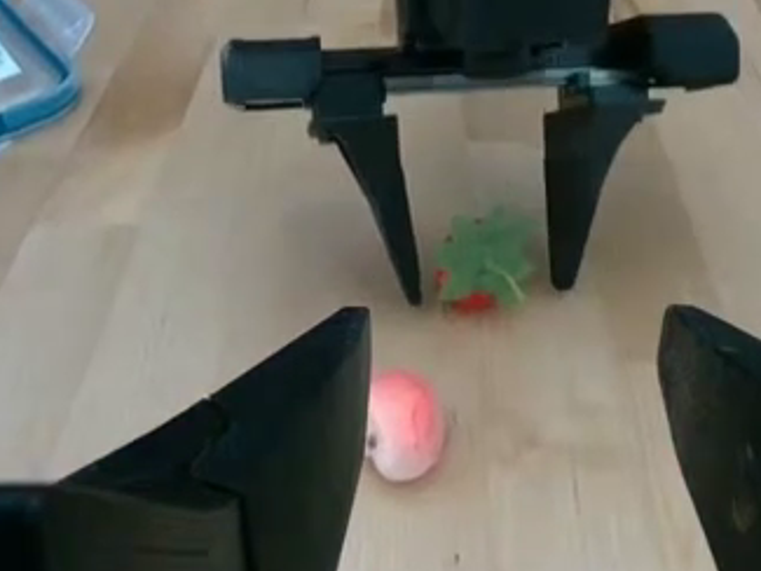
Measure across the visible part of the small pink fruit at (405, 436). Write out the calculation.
Real span ≈ 3.2 cm
Edges: (405, 373), (405, 480)
Span in the image = 480 - 373 = 107 px
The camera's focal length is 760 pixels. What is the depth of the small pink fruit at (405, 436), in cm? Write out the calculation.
Depth = focal length * real span / span in the image = 760 * 3.2 / 107 = 22.7 cm
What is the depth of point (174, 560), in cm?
4.9
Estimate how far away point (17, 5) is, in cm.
44.3
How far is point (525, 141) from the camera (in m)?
0.366
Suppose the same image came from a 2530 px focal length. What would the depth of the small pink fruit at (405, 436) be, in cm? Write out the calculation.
Depth = focal length * real span / span in the image = 2530 * 3.2 / 107 = 75.7 cm
